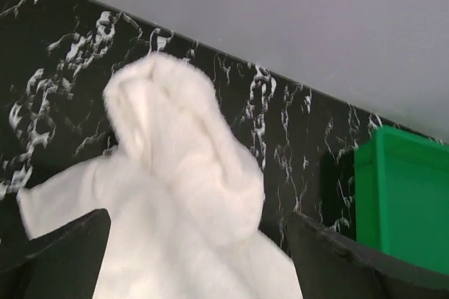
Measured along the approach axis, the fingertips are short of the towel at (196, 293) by 26 mm.
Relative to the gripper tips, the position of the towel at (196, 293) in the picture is lower.
